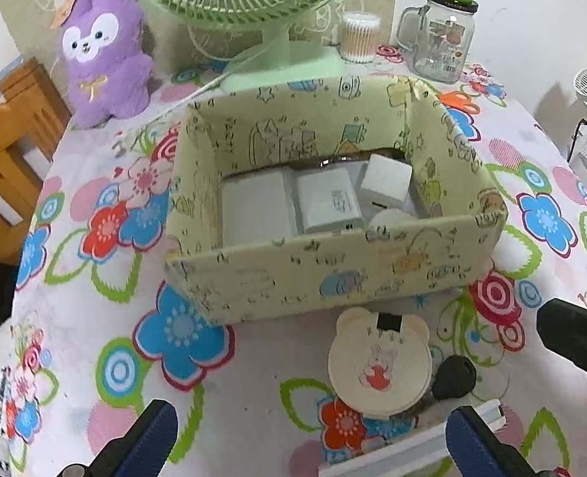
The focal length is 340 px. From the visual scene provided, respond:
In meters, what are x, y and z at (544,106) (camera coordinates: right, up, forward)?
(0.622, 0.382, 0.633)

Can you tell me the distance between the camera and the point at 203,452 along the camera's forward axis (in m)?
0.190

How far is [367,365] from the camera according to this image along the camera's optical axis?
0.686ft

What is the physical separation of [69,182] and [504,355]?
0.504 metres

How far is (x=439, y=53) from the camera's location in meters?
0.386

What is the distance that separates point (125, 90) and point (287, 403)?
1.411 feet

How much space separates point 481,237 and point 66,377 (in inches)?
13.09

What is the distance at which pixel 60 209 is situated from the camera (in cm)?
33.2

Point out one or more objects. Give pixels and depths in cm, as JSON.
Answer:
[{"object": "black key fob", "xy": [456, 377], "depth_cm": 20.3}, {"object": "white bar", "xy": [410, 454], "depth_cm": 14.7}, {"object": "bear-shaped disc", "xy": [380, 365], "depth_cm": 20.8}, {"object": "patterned box", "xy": [333, 267], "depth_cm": 18.0}]

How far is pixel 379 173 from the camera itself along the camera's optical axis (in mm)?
274

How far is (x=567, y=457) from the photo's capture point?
0.157 meters

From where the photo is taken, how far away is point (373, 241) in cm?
16.3

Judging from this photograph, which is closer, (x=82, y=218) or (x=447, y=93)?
(x=82, y=218)

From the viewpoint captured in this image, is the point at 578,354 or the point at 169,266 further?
the point at 169,266

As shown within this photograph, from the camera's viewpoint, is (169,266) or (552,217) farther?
(552,217)

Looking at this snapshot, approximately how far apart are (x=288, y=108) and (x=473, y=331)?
22.8 centimetres

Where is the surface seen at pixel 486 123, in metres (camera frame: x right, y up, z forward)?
(0.248, 0.166, 0.373)

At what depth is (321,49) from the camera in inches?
17.35
